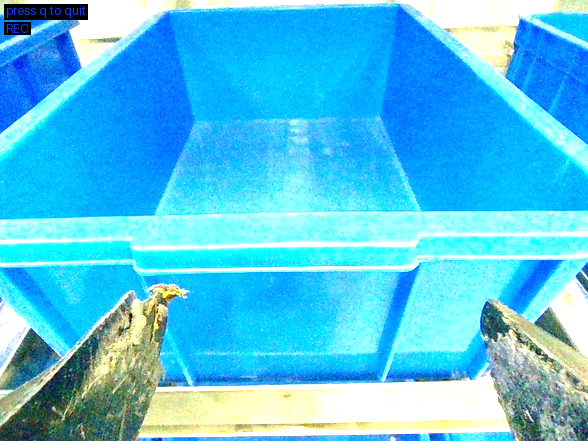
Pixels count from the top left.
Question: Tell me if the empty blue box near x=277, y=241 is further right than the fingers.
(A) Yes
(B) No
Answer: (B)

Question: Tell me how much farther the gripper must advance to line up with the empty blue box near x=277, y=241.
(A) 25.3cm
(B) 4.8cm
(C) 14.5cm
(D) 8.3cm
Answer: (B)

